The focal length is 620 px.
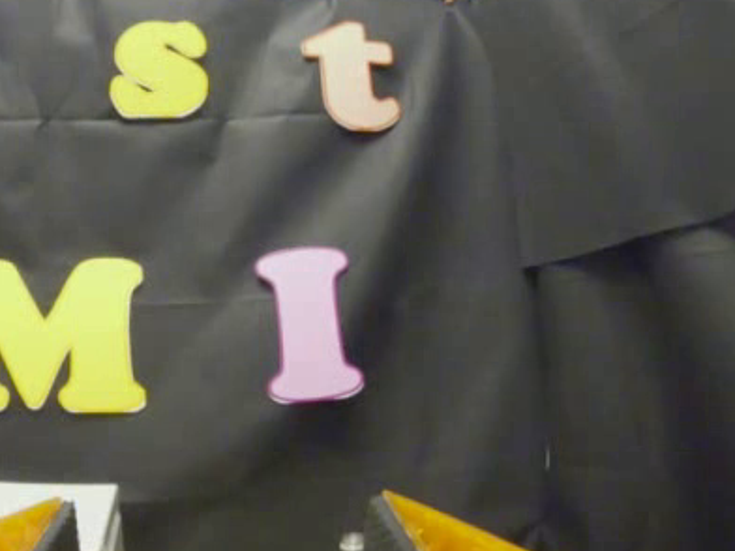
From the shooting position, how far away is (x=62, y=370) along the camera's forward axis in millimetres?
869

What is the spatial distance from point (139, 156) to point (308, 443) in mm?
635

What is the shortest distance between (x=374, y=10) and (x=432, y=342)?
79.6 cm

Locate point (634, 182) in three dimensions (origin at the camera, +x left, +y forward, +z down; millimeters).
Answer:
(-421, 849, -154)

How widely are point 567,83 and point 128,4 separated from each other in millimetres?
874

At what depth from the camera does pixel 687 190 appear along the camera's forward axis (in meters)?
0.755

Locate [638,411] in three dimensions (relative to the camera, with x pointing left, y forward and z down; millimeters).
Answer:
(-423, 821, 225)

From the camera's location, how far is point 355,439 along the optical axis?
0.977m

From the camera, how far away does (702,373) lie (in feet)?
2.328

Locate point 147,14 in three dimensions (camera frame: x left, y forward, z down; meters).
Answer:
(0.414, 1.044, -0.608)

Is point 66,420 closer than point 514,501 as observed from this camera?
Yes

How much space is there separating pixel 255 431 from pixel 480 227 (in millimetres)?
574

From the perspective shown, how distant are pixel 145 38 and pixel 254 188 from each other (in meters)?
0.422

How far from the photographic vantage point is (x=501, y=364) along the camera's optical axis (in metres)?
1.047

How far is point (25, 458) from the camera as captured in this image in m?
0.814

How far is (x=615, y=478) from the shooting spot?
83.8 cm

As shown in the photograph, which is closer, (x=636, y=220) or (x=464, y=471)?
(x=636, y=220)

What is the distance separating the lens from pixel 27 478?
31.75 inches

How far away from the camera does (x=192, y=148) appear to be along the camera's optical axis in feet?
3.311

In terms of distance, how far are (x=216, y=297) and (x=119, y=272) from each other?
0.565 ft
